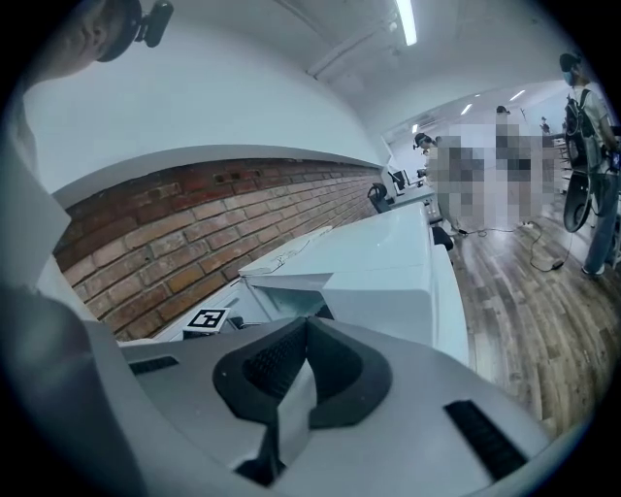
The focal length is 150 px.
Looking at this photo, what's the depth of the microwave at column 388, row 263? The estimated depth of the microwave at column 388, row 263 from the camera is 131 millimetres.
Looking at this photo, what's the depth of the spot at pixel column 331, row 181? The estimated depth of the spot at pixel column 331, row 181 from the camera is 1154 millimetres.
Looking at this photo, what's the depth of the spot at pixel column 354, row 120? The estimated depth of the spot at pixel column 354, row 120 from the camera is 1959 millimetres.
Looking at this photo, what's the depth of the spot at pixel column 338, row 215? The estimated depth of the spot at pixel column 338, row 215 from the camera is 1100 millimetres.
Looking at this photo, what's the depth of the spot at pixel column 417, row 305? The estimated depth of the spot at pixel column 417, row 305 from the camera is 89 millimetres.
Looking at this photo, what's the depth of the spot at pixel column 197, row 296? The estimated depth of the spot at pixel column 197, row 296 from the camera is 389 millimetres.
